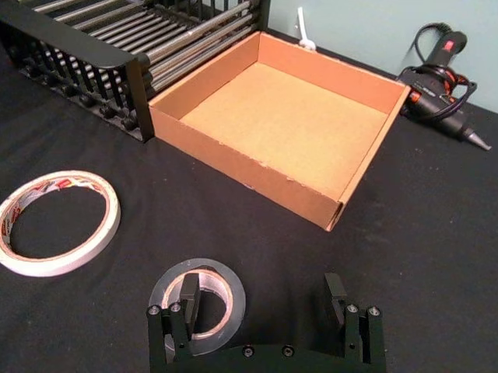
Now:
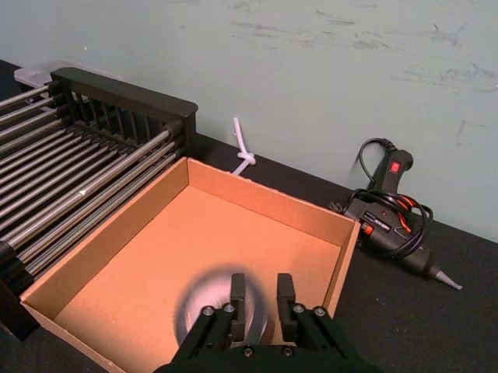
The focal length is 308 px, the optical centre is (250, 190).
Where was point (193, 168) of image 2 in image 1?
[264, 43]
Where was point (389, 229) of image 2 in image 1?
[434, 96]
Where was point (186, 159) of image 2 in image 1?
[259, 34]
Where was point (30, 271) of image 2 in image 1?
[154, 87]
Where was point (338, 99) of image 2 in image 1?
out of view
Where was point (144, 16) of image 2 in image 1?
out of view
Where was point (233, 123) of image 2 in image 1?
[297, 12]
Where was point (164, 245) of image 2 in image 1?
[241, 99]
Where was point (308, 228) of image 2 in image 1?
[361, 96]
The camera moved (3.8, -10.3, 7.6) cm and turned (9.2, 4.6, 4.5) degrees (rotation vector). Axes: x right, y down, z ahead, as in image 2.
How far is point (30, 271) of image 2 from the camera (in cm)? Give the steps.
Match in image 1: (154, 87)
Lens distortion: small
Corrected for the turn = (154, 87) rotated by (-9.2, -4.6, -4.5) degrees = (124, 146)
Disparity in y = 146 - 271 = -125 px
Pixels from centre = 146 - 190 = -44 px
Depth = (focal length * move down - pixels from centre * move ahead) / disparity = (308 * (-10.3) - (-44) * 7.6) / (-125) = (-3172.4 - (-334.4)) / (-125) = -2838 / (-125) = 22.7 cm
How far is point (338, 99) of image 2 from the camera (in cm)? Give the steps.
Match in image 1: out of view, so can't triangulate
Depth by eye ~ 34.4 cm
